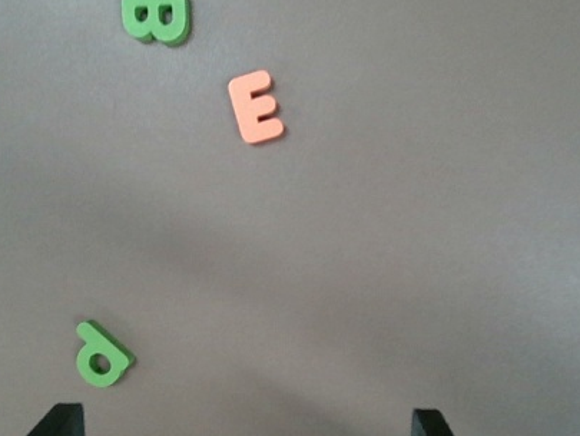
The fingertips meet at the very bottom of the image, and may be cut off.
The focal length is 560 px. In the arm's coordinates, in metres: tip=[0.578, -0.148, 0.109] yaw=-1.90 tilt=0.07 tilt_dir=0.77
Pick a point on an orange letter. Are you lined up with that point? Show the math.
Orange letter: at (252, 111)
Where the gripper would land: (278, 335)
Error right in the image ≈ -0.009 m
Error up in the image ≈ 0.111 m
Image right, in the arm's axes = (cos(yaw), sin(yaw)) = (cos(-1.90), sin(-1.90)) = (-0.323, -0.946)
Image up, in the arm's axes = (-sin(yaw), cos(yaw)) = (0.946, -0.323)
Move = error right * image right + error up * image up = -0.009 * (-0.323, -0.946) + 0.111 * (0.946, -0.323) = (0.108, -0.027) m
Goal = tip + move = (0.578, -0.148) + (0.108, -0.027) = (0.686, -0.175) m
Length of the move = sqrt(0.108^2 + (-0.027)^2) = 0.111 m
Lined up (within 0.02 m)? 0.111 >= 0.02, so no
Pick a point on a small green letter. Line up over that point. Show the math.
Small green letter: at (156, 13)
Where the gripper would land: (278, 335)
Error right in the image ≈ -0.054 m
Error up in the image ≈ 0.158 m
Image right, in the arm's axes = (cos(yaw), sin(yaw)) = (cos(-1.90), sin(-1.90)) = (-0.323, -0.946)
Image up, in the arm's axes = (-sin(yaw), cos(yaw)) = (0.946, -0.323)
Move = error right * image right + error up * image up = -0.054 * (-0.323, -0.946) + 0.158 * (0.946, -0.323) = (0.167, 0.000) m
Goal = tip + move = (0.578, -0.148) + (0.167, 0.000) = (0.745, -0.148) m
Length of the move = sqrt(0.167^2 + 0.000^2) = 0.167 m
Already lined up (within 0.02 m)? 0.167 >= 0.02, so no
